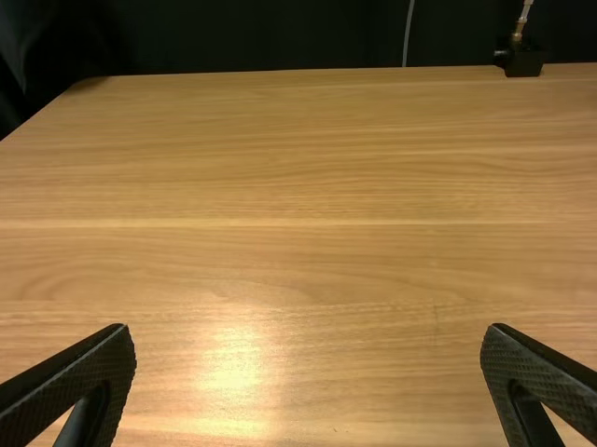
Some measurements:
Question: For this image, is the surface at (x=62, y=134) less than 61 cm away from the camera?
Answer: yes

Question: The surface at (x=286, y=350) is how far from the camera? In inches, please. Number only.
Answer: 9.0

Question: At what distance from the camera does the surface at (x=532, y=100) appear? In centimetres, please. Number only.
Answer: 46.1

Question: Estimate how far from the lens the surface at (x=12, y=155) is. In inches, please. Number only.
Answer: 16.7

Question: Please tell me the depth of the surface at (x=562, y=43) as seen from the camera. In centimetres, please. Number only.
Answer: 56.1

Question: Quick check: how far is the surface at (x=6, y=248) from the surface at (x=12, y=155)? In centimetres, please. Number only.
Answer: 17.6

